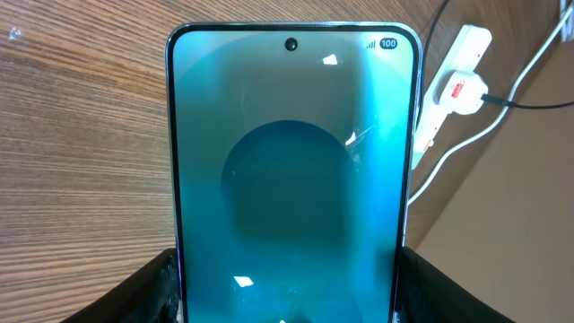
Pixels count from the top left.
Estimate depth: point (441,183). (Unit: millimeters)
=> ~636 mm
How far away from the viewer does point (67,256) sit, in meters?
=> ~0.213 m
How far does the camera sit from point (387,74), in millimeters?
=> ~78 mm
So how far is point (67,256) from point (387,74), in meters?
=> ~0.251 m
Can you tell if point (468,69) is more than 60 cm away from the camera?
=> Nope
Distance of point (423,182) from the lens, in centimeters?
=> ~56.8 cm
